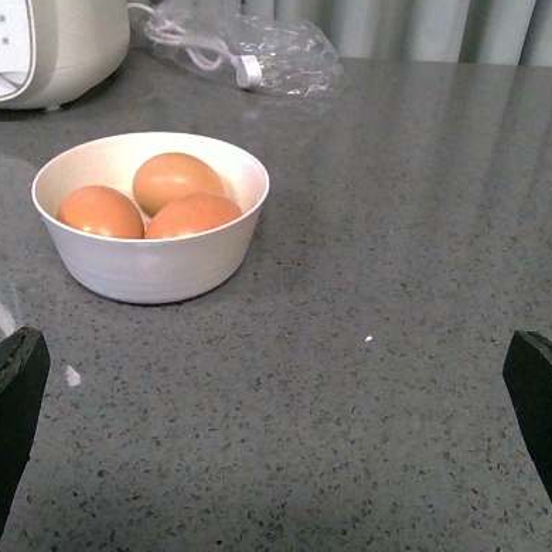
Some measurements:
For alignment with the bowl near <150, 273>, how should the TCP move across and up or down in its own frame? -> 0.040 m to the left and 0.077 m down
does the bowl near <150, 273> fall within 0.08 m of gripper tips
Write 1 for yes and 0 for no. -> 0
